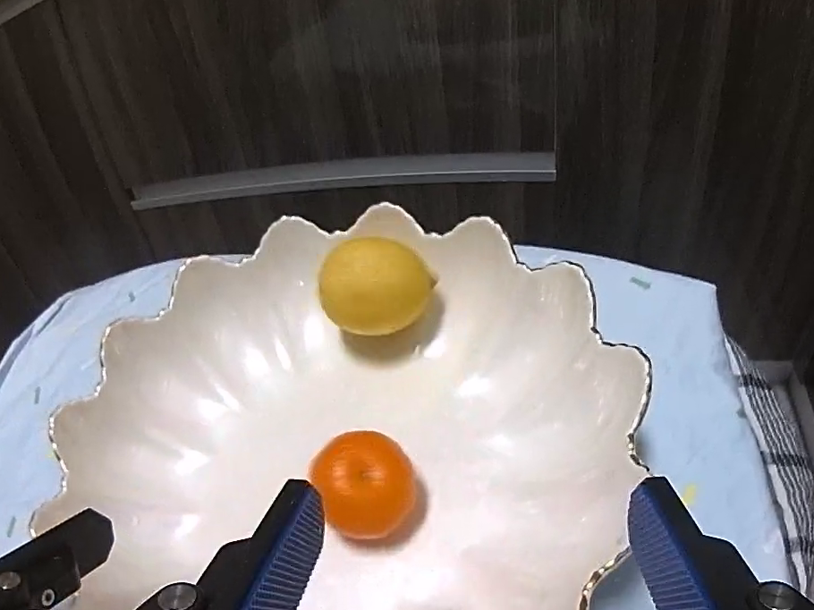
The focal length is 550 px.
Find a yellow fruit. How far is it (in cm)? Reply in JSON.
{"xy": [375, 283], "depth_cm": 27.8}
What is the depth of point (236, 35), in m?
0.49
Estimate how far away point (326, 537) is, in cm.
24.2
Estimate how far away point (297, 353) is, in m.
0.32
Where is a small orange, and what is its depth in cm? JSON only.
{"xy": [365, 485], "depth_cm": 22.3}
